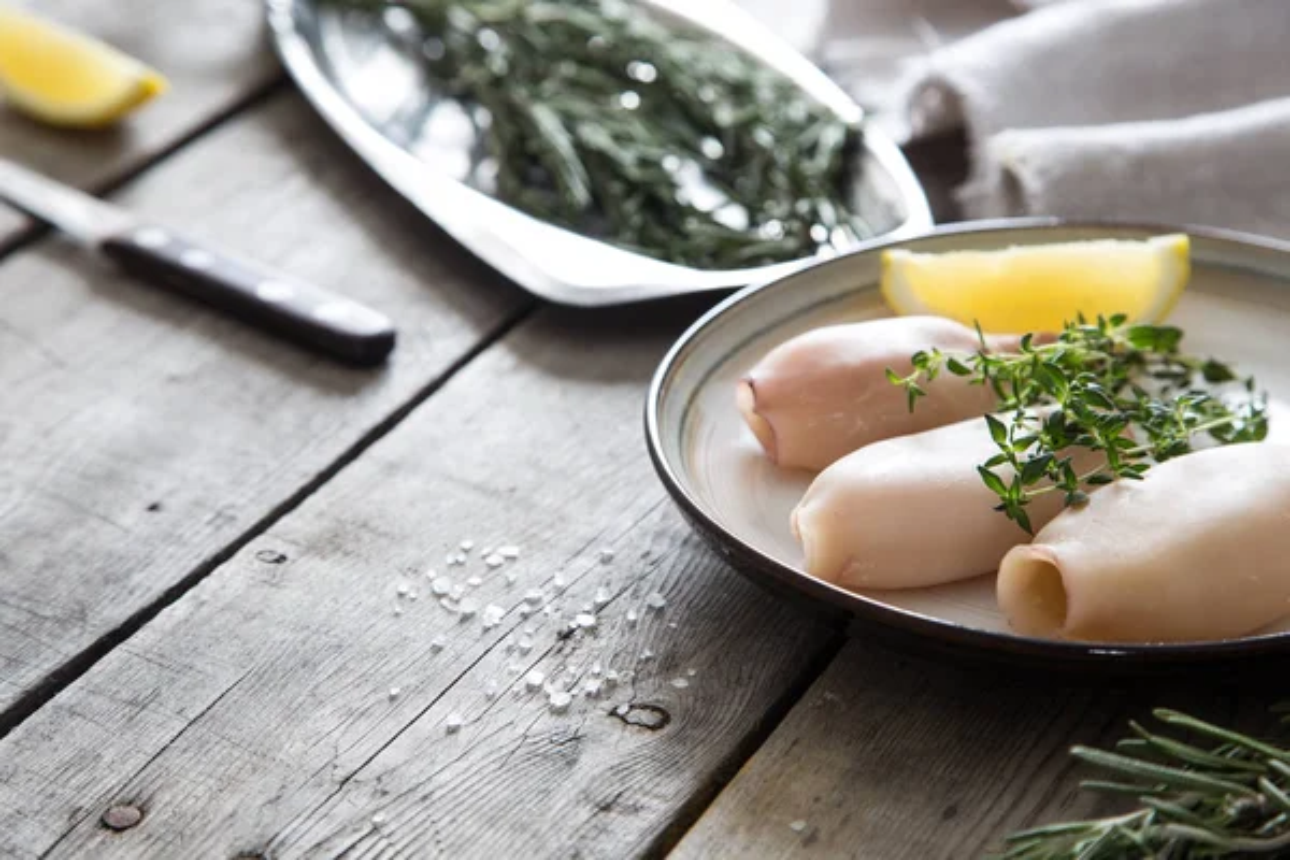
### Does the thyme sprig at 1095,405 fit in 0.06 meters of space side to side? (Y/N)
Y

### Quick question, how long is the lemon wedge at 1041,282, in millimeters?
Around 81 millimeters long.

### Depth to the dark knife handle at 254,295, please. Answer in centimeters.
75.3 centimeters.

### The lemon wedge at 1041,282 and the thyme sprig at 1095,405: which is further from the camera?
The lemon wedge is deeper.

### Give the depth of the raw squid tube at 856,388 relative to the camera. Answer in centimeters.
Roughly 63.9 centimeters.

